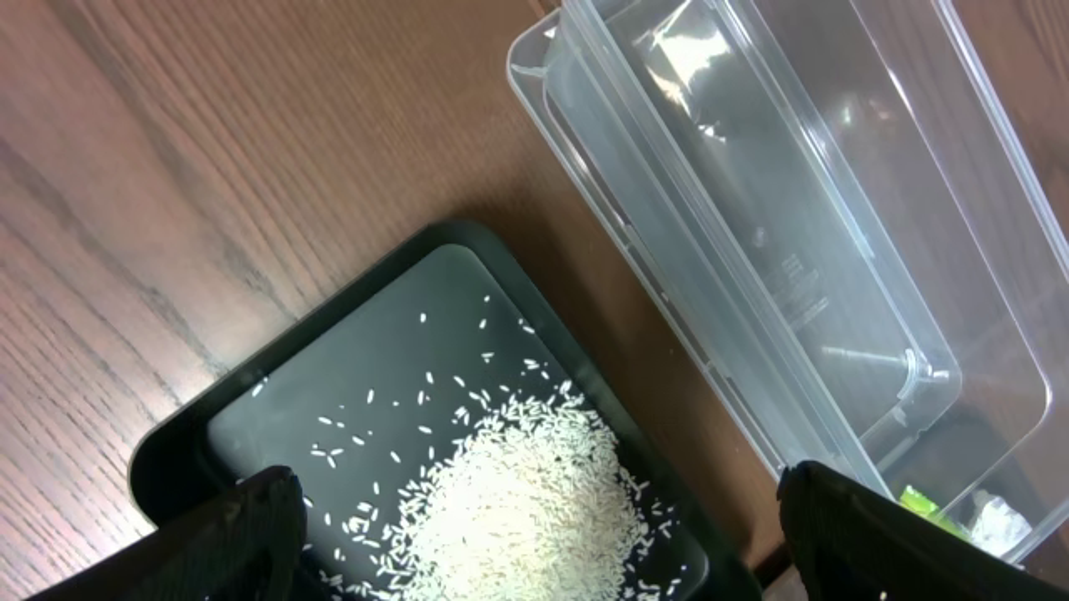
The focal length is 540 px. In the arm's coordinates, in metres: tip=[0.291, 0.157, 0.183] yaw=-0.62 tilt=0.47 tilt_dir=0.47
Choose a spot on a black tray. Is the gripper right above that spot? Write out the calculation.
Black tray: at (239, 431)
Spot straight below the gripper: (452, 353)
Offset right in the picture ≈ -0.103 m
Offset up in the picture ≈ -0.037 m
Picture right, in the arm's axes = (cos(yaw), sin(yaw)) = (cos(-0.62), sin(-0.62)) = (0.814, -0.581)
Picture up, in the arm's axes = (-sin(yaw), cos(yaw)) = (0.581, 0.814)
Move = offset right × picture right + offset up × picture up = -0.103 × (0.814, -0.581) + (-0.037) × (0.581, 0.814) = (-0.105, 0.030) m
New position = tip + move = (0.291, 0.157) + (-0.105, 0.030) = (0.186, 0.187) m
Distance to move = √((-0.105)² + 0.030²) = 0.109 m
Lined up (within 0.02 m)? 0.109 ≥ 0.02, so no
